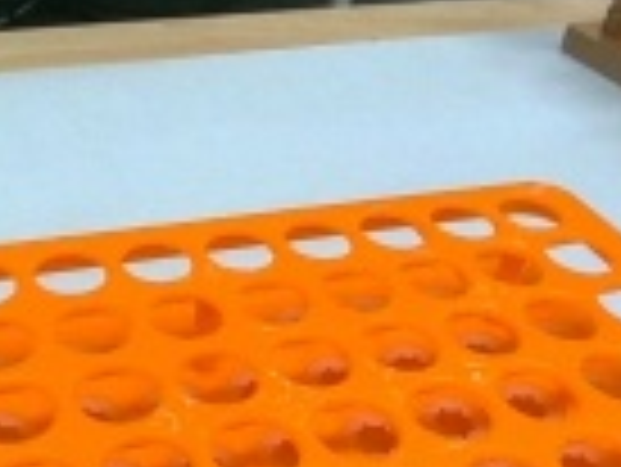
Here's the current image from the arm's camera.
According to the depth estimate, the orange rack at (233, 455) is 7.9 inches from the camera.
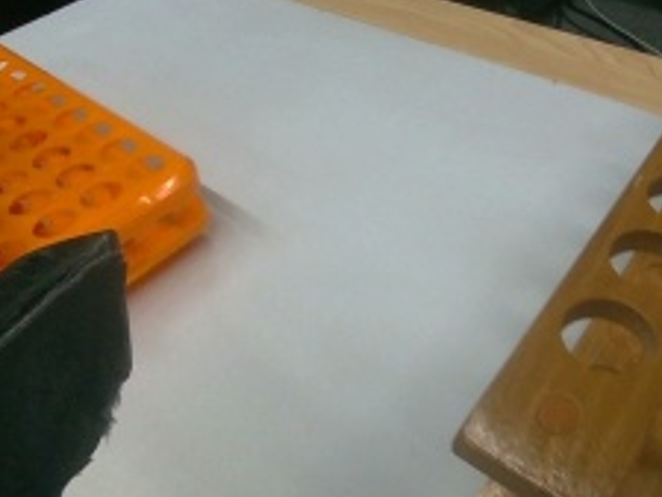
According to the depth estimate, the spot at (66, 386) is 3.0 inches from the camera.
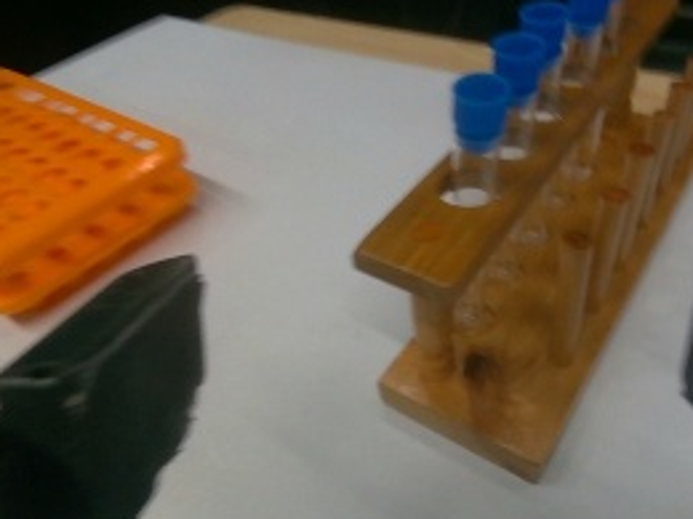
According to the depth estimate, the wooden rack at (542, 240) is 10.6 inches from the camera.
